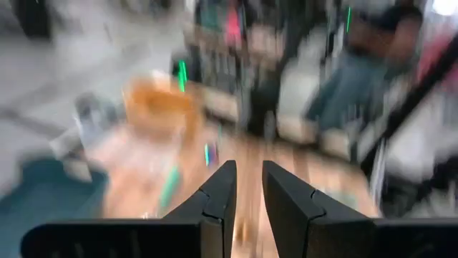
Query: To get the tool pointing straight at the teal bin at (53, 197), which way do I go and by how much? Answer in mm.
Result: left: 315 / down: 186
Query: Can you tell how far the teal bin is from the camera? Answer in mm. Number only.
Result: 393
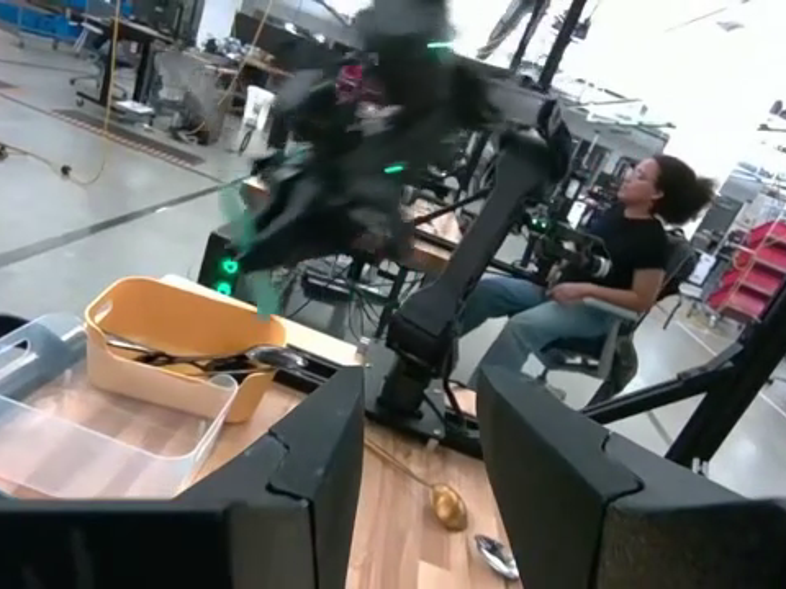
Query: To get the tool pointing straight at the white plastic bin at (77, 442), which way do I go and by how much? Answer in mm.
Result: left: 239 / down: 183
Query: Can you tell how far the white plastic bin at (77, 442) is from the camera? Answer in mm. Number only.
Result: 399
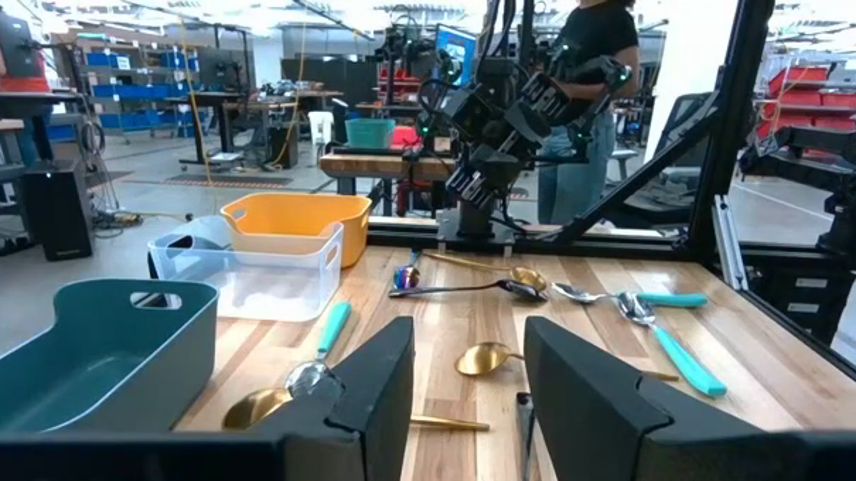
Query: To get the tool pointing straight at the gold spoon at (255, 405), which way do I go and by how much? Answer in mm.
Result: left: 156 / down: 185
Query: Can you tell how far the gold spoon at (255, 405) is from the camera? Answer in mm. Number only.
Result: 372
